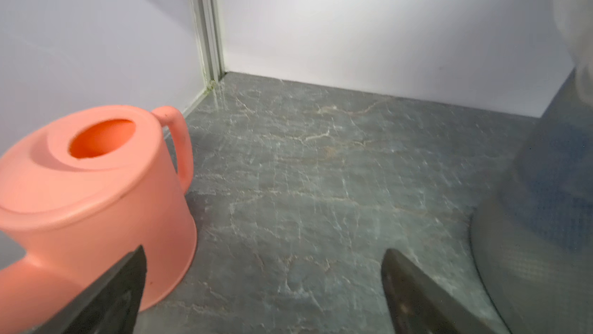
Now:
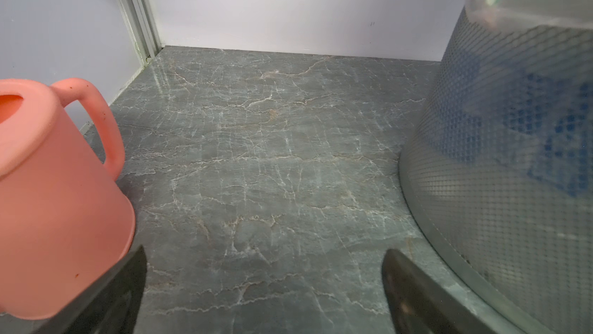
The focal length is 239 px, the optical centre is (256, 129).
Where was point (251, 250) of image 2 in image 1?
[304, 292]
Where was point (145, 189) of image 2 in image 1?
[206, 209]
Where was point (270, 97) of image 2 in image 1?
[327, 133]
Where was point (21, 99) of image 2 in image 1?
[133, 124]
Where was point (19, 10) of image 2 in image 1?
[123, 38]
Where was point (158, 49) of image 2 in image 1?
[221, 73]
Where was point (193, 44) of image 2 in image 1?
[254, 71]
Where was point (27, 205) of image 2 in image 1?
[133, 219]
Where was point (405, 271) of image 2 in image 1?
on the gripper
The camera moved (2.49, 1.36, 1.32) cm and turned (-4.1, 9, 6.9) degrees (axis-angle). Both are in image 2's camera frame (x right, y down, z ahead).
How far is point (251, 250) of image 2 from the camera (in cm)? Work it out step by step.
In image 1: (304, 292)
Lens distortion: small, but non-square pixels can throw off triangulation
Depth by eye ~ 18.9 cm
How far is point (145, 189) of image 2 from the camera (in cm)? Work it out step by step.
In image 1: (206, 209)
Lens distortion: small
Corrected for the turn = (206, 209) rotated by (4.1, -9, -6.9) degrees = (176, 201)
Disparity in x = 176 - 145 = 31 px
Pixels from centre = 176 - 256 = -80 px
Depth = (focal length * move right - pixels from centre * move ahead) / disparity = (239 * 2.49 - (-80) * 1.32) / 31 = (595.11 - (-105.6)) / 31 = 700.71 / 31 = 22.6 cm
